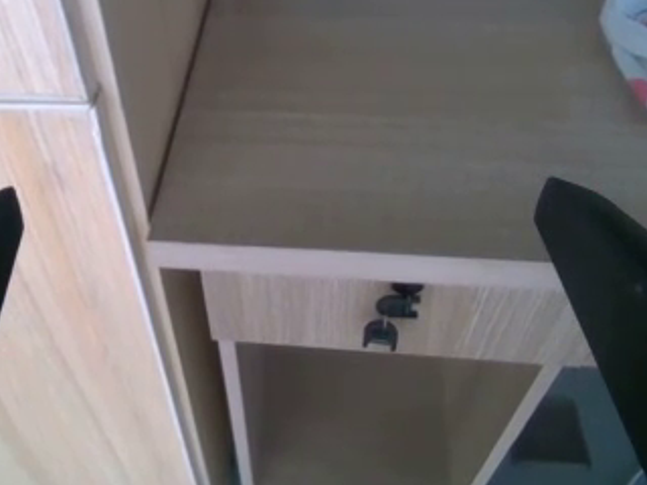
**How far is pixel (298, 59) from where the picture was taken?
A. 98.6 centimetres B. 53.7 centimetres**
B.

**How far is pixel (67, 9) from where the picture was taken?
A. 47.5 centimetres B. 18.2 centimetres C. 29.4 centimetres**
C.

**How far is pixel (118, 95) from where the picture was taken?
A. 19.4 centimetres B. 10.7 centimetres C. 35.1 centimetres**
C.

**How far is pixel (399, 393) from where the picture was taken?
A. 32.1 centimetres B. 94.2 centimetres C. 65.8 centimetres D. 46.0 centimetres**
B.

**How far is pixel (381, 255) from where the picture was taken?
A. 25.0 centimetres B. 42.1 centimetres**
B.

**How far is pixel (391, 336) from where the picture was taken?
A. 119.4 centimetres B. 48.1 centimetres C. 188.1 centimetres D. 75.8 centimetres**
B.

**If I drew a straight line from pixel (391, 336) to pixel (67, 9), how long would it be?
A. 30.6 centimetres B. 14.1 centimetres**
A.

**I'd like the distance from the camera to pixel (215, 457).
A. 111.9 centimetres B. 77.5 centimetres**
B.

